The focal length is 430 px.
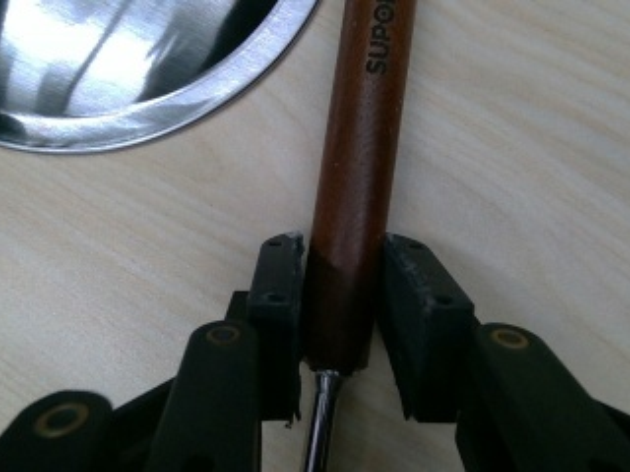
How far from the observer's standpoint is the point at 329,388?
86mm

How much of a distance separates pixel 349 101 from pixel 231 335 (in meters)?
0.05

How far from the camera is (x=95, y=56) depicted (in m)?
0.12

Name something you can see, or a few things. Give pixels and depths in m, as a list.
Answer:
- handle (359, 197): 0.086 m
- thin metal shank (323, 421): 0.085 m

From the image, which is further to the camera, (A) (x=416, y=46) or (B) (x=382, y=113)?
(A) (x=416, y=46)

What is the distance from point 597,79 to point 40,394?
174mm

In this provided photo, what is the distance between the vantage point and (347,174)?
3.40 inches

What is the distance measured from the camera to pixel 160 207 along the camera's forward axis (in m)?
0.12

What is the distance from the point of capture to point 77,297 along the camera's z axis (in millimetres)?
114

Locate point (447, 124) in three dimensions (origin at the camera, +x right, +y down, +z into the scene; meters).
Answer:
(0.036, -0.030, 0.118)

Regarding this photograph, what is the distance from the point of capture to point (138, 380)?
0.368 ft

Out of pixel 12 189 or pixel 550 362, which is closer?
pixel 550 362

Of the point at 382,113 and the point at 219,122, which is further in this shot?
the point at 219,122

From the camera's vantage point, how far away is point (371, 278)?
0.09 meters

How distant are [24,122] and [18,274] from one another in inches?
1.67

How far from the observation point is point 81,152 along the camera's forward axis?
116 millimetres

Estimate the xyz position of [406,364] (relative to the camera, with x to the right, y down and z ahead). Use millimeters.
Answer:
(16, 23, 76)
